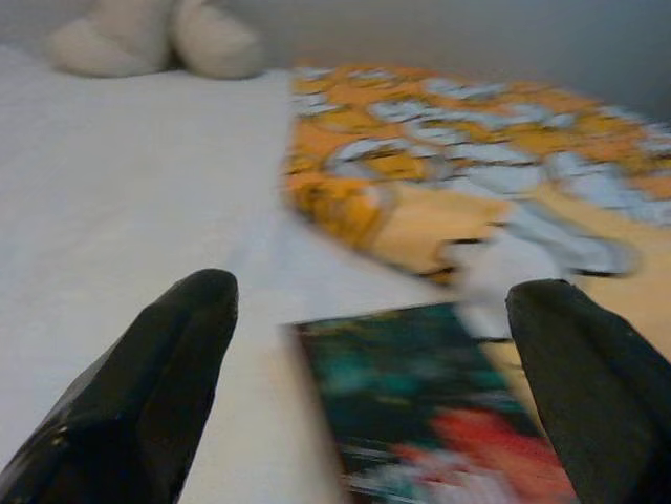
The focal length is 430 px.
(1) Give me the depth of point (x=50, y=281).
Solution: 14.6 in.
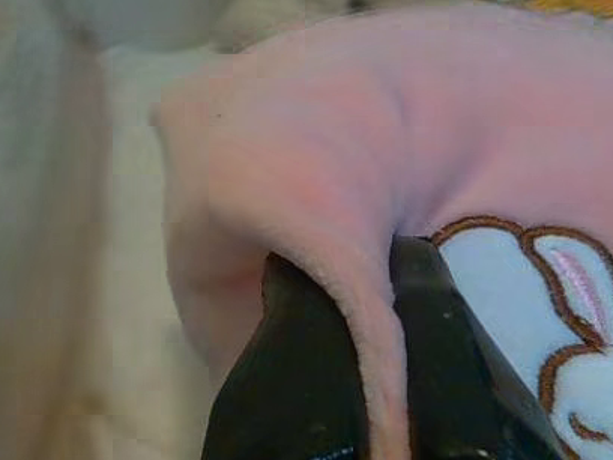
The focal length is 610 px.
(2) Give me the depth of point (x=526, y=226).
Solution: 4.6 in.
